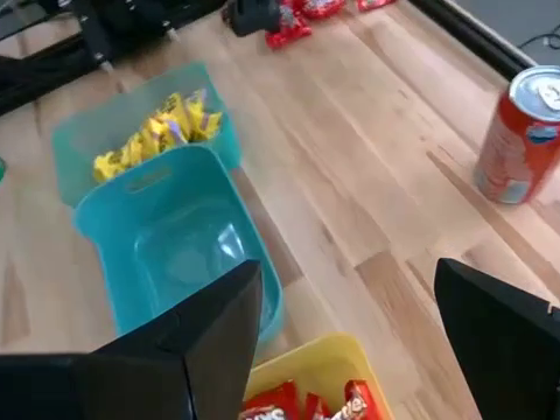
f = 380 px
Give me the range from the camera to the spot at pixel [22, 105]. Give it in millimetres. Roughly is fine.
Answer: 589
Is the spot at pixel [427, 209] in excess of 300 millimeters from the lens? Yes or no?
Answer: Yes
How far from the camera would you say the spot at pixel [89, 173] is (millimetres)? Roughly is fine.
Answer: 456
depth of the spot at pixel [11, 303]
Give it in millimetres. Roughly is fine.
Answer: 432
